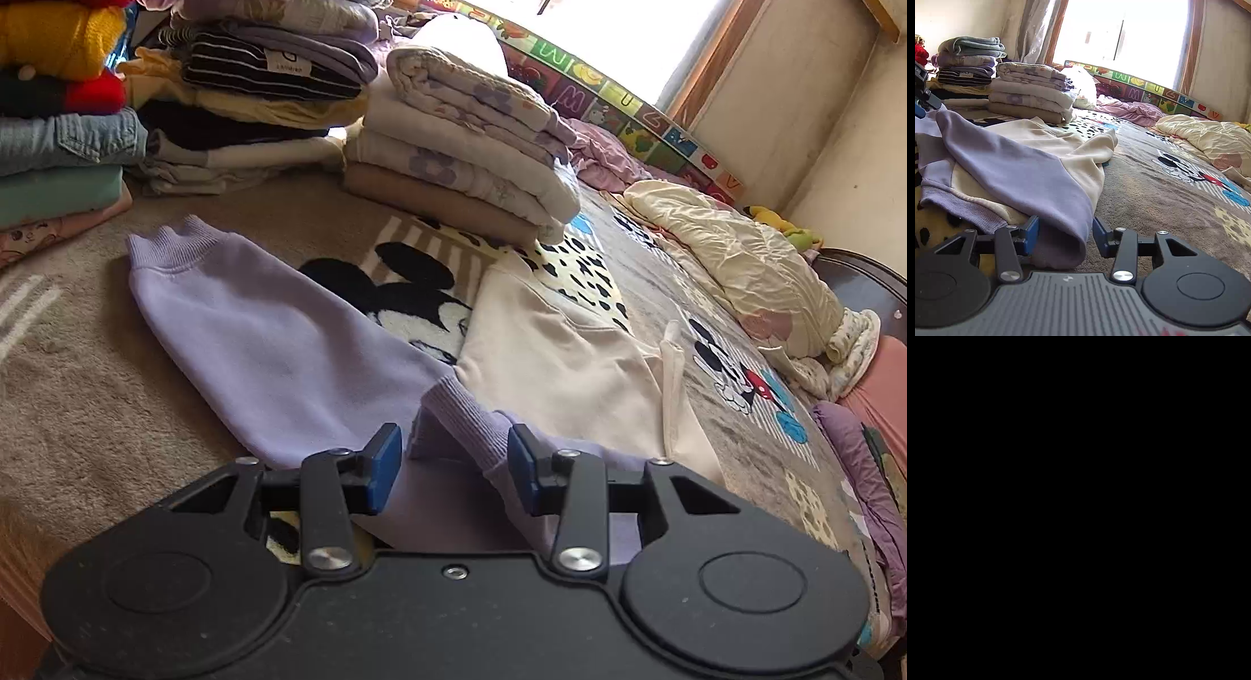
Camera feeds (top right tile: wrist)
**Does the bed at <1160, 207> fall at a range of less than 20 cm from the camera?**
no

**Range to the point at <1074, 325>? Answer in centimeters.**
Its depth is about 3.7 cm.

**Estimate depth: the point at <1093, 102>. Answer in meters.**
1.301 m, roughly.

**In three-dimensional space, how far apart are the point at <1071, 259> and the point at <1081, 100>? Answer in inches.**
roughly 47.4 in

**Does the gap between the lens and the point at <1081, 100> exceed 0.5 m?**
yes

